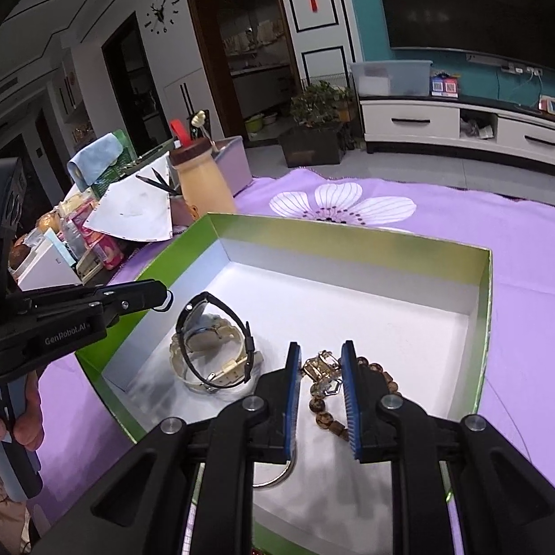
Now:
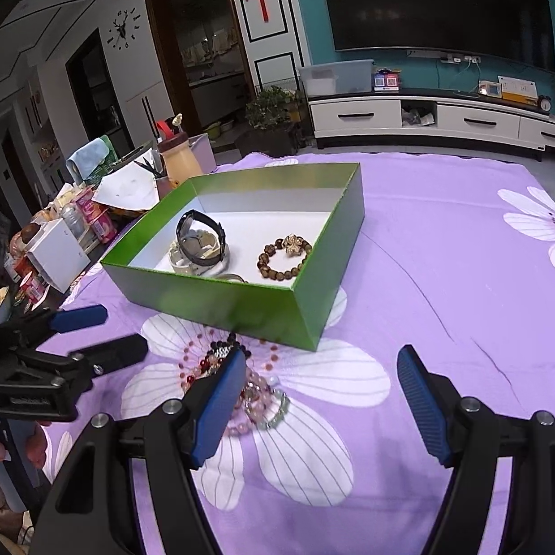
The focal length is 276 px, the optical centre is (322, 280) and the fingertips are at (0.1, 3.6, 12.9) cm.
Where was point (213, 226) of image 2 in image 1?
[236, 320]
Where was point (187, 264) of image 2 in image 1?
[195, 381]
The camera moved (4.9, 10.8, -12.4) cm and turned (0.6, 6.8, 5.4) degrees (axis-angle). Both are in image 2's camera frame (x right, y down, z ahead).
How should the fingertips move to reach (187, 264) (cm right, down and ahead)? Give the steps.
In image 1: (195, 381)
Lens distortion: too large to triangulate
Depth by eye ≈ 31.1 cm
Right of the camera ≈ -16.7 cm
Down from the camera ≈ -2.0 cm
Offset = (right, down, depth) - fingertips = (-16.7, -2.0, 31.1) - (0.1, 3.6, 12.9) = (-16.8, -5.6, 18.2) cm
Would closing now pinch that exact spot? no
